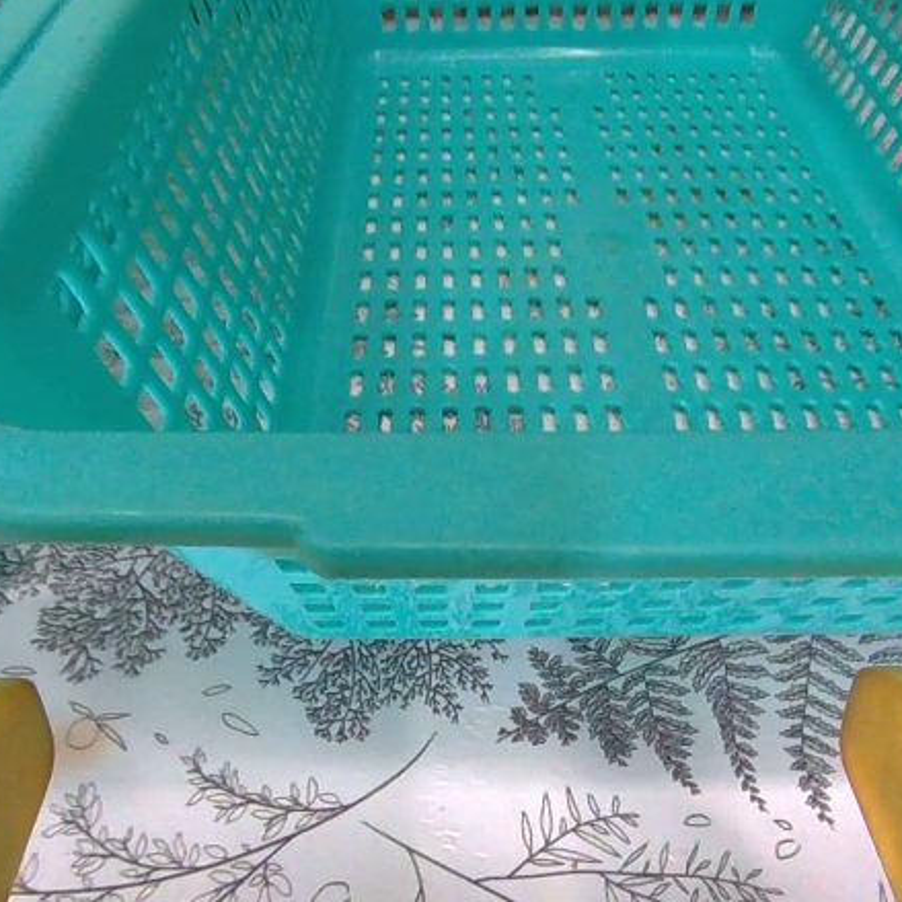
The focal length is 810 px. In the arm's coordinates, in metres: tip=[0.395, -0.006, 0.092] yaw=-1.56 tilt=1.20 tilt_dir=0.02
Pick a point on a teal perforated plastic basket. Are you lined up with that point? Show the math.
Teal perforated plastic basket: pixel (453, 504)
Spot straight below the gripper: (447, 714)
Offset right in the image ≈ 0.001 m
Offset up in the image ≈ 0.009 m
Image right, in the arm's axes = (cos(yaw), sin(yaw)) = (cos(-1.56), sin(-1.56)) = (0.011, -1.000)
Image up, in the arm's axes = (-sin(yaw), cos(yaw)) = (1.000, 0.011)
Move = offset right · image right + offset up · image up = 0.001 · (0.011, -1.000) + 0.009 · (1.000, 0.011) = (0.009, -0.001) m
Goal = tip + move = (0.395, -0.006) + (0.009, -0.001) = (0.404, -0.007) m
Distance to move = √(0.009² + (-0.001)²) = 0.009 m
Lined up (within 0.02 m)? 0.009 < 0.02, so yes
